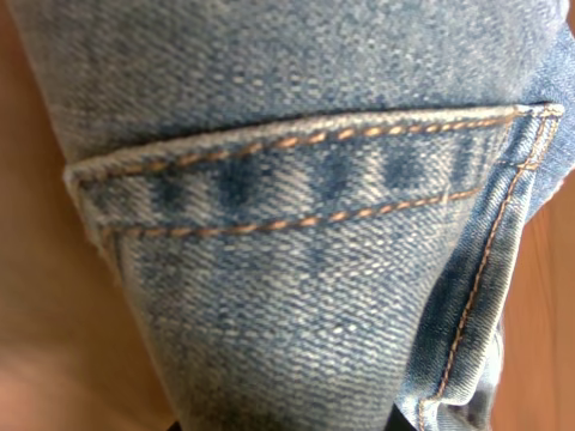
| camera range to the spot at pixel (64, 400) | 13.6 centimetres |
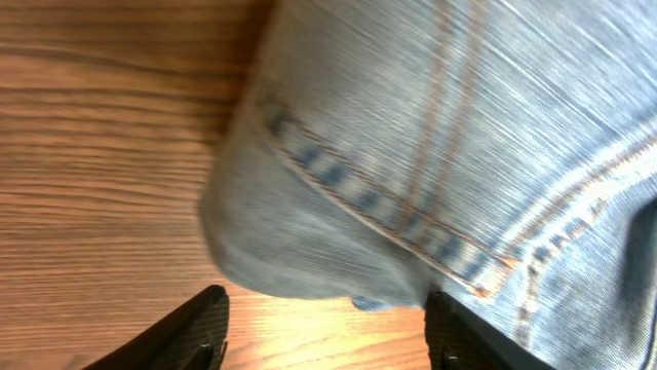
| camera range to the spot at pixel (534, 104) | 13.5 centimetres |
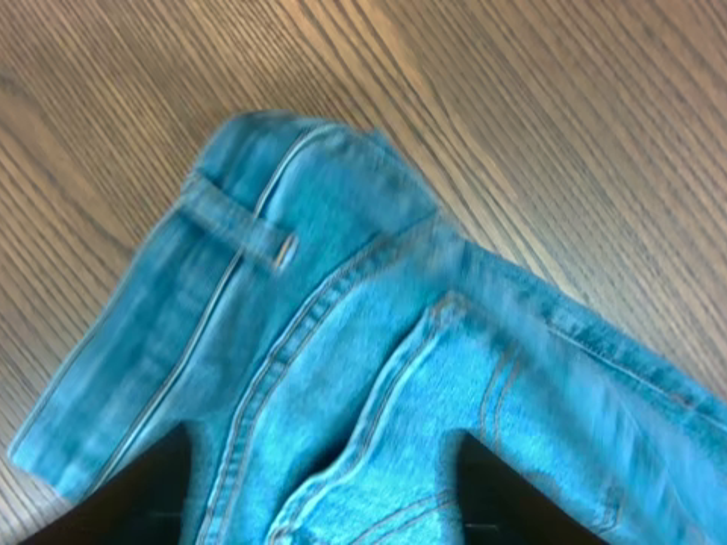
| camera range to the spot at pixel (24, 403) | 23.3 centimetres |
